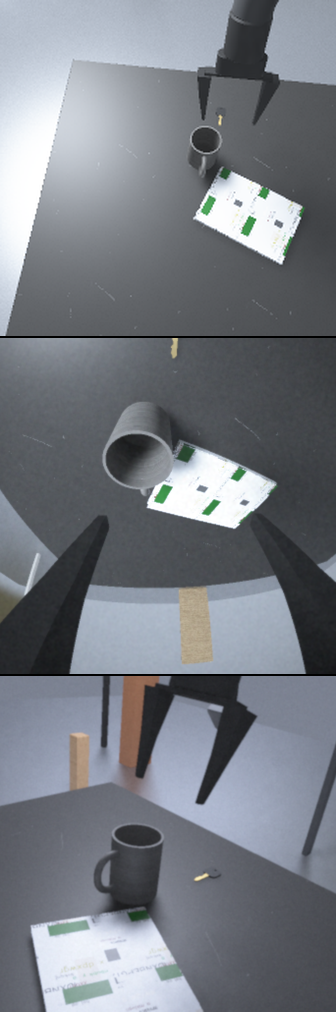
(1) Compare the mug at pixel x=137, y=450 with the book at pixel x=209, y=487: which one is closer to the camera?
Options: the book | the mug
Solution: the mug
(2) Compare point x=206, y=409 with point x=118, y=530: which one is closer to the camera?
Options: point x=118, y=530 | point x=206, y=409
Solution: point x=206, y=409
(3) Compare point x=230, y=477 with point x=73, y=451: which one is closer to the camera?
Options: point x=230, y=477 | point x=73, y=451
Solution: point x=73, y=451
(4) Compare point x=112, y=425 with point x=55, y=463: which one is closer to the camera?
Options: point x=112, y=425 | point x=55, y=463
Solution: point x=112, y=425
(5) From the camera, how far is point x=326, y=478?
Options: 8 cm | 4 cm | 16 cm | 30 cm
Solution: 30 cm
